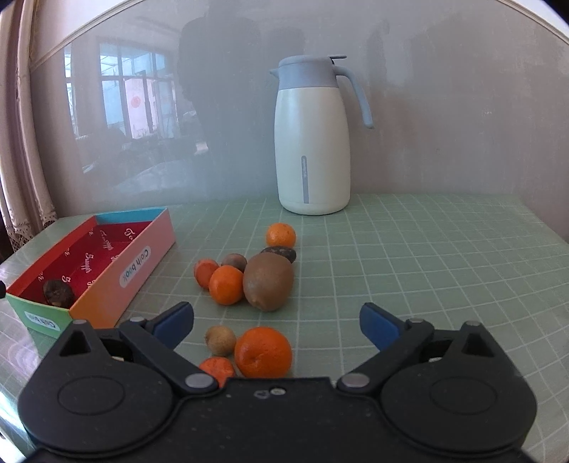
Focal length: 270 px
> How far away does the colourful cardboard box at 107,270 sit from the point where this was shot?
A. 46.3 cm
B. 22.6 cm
B. 22.6 cm
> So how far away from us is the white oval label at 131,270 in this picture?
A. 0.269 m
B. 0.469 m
A. 0.269 m
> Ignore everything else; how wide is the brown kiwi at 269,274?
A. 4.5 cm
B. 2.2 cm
A. 4.5 cm
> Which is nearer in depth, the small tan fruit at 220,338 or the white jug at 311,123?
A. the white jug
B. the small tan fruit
B. the small tan fruit
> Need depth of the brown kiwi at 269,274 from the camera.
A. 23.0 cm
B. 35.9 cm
A. 23.0 cm
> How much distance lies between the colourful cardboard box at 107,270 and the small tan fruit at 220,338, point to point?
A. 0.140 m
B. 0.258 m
A. 0.140 m
